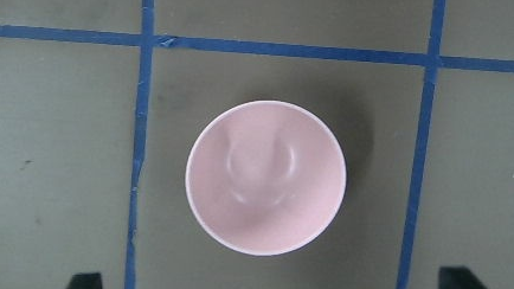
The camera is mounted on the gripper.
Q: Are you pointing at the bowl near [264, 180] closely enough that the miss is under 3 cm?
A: no
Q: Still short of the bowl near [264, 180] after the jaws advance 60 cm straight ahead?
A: no
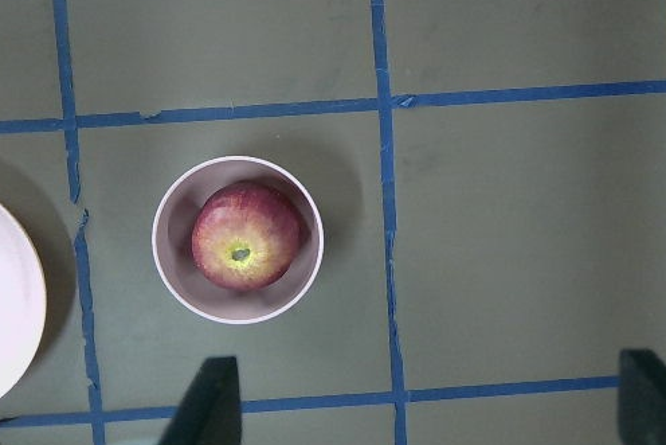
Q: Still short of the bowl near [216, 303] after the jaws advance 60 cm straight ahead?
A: no
